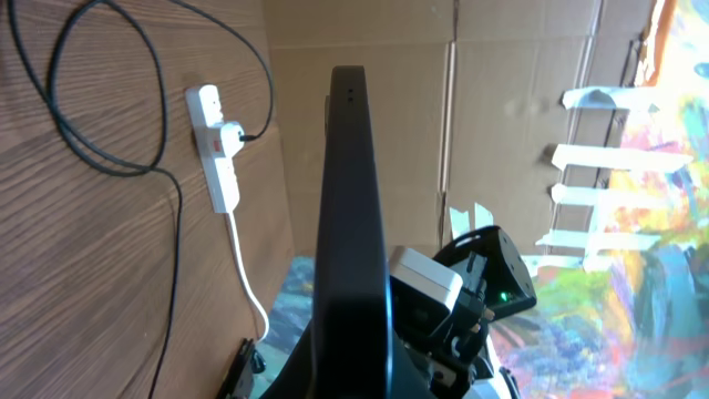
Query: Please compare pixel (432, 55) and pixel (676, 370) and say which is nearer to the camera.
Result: Pixel (432, 55).
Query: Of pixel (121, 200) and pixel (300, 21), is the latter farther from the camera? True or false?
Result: True.
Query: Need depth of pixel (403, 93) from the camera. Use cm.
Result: 89.0 centimetres.
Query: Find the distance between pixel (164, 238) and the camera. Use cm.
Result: 47.5 centimetres.
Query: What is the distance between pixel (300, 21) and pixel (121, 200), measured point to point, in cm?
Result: 63.0 centimetres.
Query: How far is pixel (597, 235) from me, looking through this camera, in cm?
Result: 100.4 centimetres.
